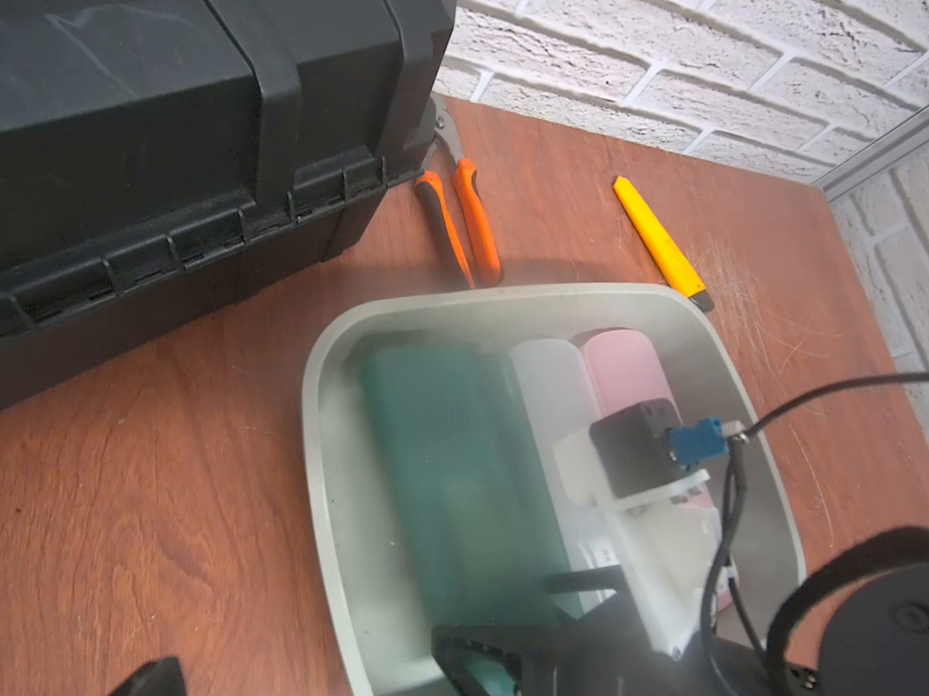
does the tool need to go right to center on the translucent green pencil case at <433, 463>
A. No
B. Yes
B. Yes
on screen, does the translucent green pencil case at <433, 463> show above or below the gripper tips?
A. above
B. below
A. above
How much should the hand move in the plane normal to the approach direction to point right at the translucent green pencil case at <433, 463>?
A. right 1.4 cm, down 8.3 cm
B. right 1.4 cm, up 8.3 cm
A. right 1.4 cm, down 8.3 cm
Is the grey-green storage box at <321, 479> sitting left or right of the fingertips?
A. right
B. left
B. left
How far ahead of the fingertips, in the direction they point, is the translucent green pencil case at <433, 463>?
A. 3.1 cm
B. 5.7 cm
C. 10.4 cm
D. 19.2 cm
D. 19.2 cm
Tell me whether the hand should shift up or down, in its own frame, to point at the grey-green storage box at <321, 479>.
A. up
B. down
B. down
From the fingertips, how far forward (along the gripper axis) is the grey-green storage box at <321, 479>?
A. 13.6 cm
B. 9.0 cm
A. 13.6 cm
